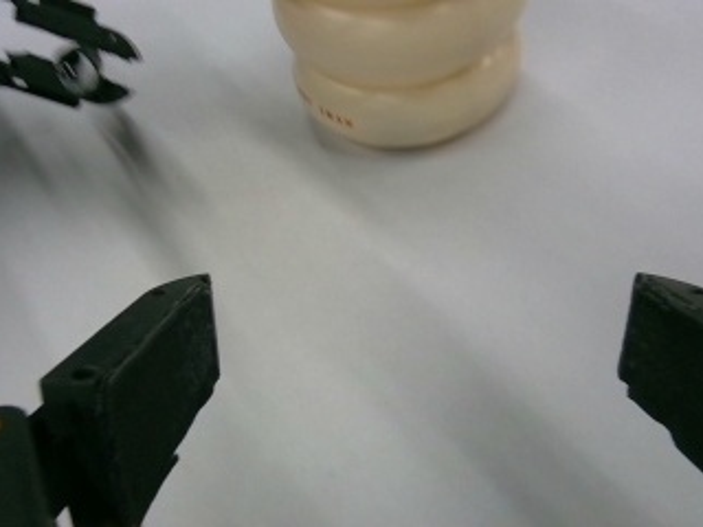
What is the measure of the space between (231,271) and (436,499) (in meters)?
0.11

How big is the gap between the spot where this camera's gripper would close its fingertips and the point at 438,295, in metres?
0.06

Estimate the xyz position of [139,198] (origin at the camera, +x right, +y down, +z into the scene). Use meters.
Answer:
(-0.097, -0.030, 0.224)

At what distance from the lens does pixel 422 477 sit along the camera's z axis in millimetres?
141

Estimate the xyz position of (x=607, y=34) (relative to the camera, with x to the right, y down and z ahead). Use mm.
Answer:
(129, -116, 232)

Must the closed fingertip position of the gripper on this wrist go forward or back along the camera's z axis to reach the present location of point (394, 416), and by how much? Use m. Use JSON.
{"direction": "forward", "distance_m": 0.040}

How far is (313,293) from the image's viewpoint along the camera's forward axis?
0.594 feet

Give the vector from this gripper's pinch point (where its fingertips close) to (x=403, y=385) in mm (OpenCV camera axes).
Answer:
(3, 34, 44)

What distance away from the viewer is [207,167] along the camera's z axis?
0.23 m

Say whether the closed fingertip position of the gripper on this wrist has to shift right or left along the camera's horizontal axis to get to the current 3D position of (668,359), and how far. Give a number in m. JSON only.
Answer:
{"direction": "right", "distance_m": 0.040}

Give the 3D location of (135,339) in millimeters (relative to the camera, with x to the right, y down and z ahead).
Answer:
(-32, 11, 71)

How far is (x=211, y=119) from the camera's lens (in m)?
0.25

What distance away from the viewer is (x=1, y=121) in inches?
10.94

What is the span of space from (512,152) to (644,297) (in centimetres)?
13.2

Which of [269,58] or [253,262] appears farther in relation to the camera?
[269,58]

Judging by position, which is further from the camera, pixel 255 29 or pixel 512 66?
pixel 255 29

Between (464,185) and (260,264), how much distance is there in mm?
89

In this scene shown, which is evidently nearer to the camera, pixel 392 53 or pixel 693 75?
pixel 392 53

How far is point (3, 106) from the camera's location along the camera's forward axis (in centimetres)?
28.6

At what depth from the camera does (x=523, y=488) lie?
0.440ft

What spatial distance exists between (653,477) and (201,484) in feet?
0.44

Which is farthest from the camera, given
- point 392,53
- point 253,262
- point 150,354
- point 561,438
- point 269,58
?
point 269,58

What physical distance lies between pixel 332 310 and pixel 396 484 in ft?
0.21

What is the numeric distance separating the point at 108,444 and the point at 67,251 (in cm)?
18.0

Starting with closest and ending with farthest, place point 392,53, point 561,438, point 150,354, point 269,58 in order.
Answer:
point 150,354, point 561,438, point 392,53, point 269,58

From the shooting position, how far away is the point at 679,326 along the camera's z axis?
0.07 metres

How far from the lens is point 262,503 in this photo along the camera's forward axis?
0.14 meters
